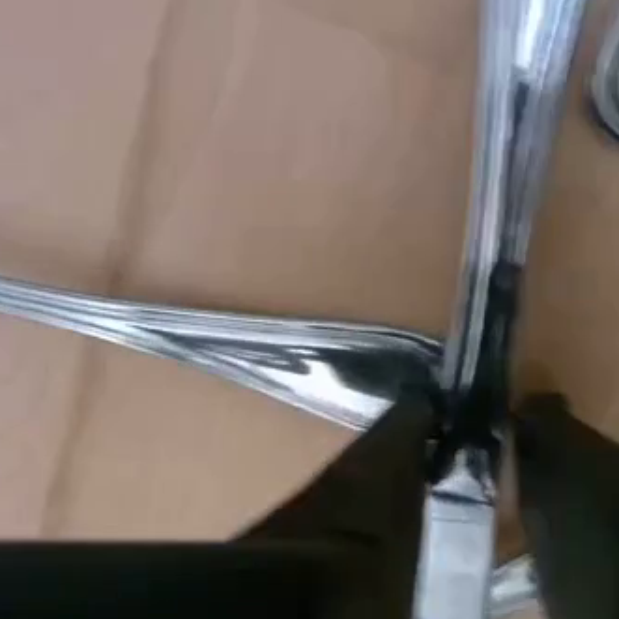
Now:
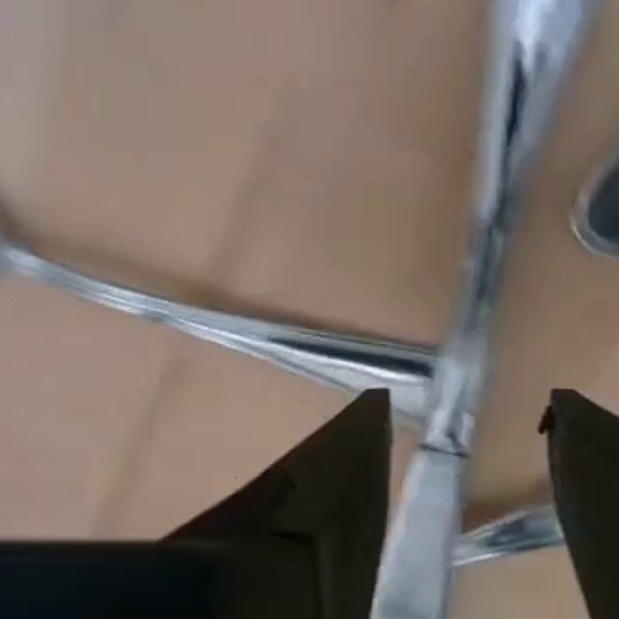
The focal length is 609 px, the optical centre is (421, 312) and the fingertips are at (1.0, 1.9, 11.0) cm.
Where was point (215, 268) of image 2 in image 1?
[117, 245]
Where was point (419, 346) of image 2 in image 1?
[409, 331]
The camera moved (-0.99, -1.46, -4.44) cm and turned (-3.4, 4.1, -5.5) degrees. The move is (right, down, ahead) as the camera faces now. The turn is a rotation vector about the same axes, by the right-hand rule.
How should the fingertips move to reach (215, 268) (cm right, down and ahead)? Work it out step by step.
Match in image 1: (117, 245)
Lens distortion: small
With the camera's turn undone = (117, 245) rotated by (3.4, -4.1, 5.5) degrees = (67, 172)
Shift in x = 67 − 215 = -148 px
Pixels from centre = 67 − 421 = -354 px
Depth = (focal length × move right − pixels from centre × move ahead) ÷ shift = (609 × (-0.99) − (-354) × (-4.44)) ÷ (-148) = (-602.91 − 1571.76) ÷ (-148) = -2174.67 ÷ (-148) = 14.7 cm
Right of the camera = (x − centre x) × depth ÷ focal length = (215 − 421) × 14.7 ÷ 609 = -5.0 cm
Down from the camera = (y − centre y) × depth ÷ focal length = (268 − 312) × 14.7 ÷ 609 = -1.1 cm
From the fingertips = (right, down, depth) − fingertips = (-5.0, -1.1, 14.7) − (1.0, 1.9, 11.0) = (-6.0, -3.0, 3.7) cm
Between the fingers? no
